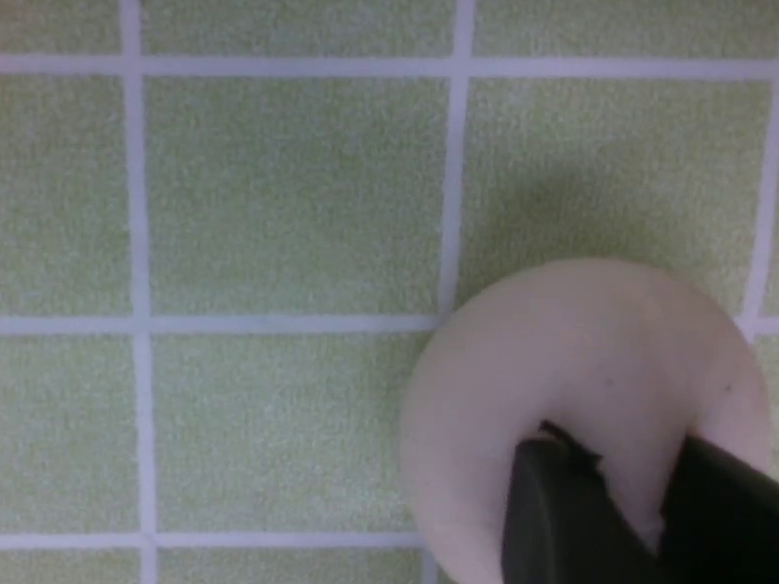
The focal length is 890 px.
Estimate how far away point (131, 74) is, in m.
0.13
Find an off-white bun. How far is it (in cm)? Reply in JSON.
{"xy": [591, 345], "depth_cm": 11.0}
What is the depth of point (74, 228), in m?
0.13
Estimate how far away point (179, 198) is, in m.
0.13
